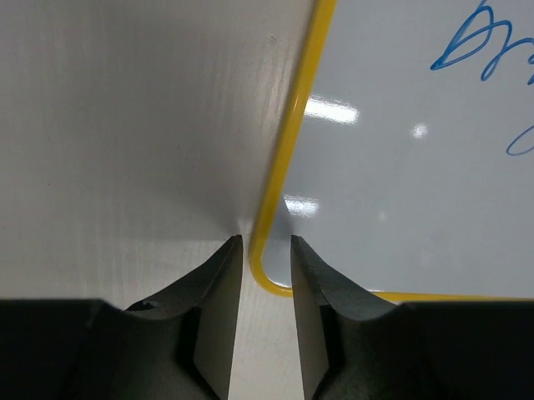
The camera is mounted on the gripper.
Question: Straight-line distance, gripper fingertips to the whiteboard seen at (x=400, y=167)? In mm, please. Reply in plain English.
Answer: Looks like 77 millimeters.

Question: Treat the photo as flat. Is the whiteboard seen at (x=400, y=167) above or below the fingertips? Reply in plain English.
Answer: The whiteboard seen at (x=400, y=167) appears above the fingertips in the photo.

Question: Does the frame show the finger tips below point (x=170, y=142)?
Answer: Yes.

